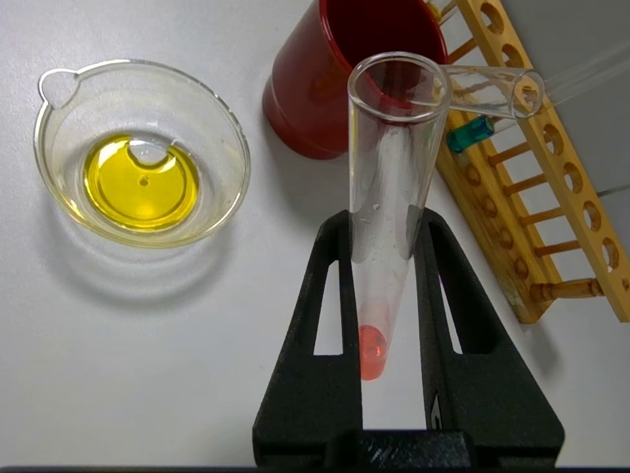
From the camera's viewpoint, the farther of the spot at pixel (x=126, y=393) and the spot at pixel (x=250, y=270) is the spot at pixel (x=250, y=270).
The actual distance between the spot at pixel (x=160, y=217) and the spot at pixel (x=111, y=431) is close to 10 cm.
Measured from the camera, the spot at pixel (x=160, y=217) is 23 cm away.
